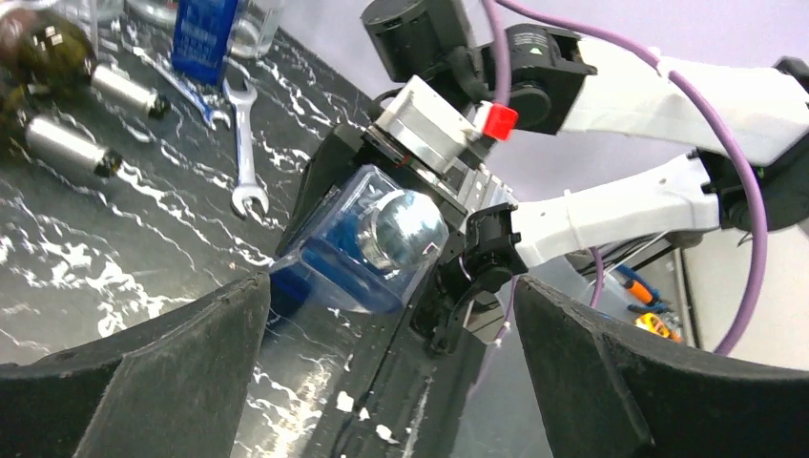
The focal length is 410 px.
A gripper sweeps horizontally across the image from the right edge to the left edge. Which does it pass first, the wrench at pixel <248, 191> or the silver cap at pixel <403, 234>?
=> the silver cap
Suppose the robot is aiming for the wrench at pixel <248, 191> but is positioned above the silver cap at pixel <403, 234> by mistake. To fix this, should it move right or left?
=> left
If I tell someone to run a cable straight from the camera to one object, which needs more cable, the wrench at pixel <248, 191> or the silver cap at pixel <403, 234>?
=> the wrench
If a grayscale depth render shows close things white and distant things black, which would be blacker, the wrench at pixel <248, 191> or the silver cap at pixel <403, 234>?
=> the wrench
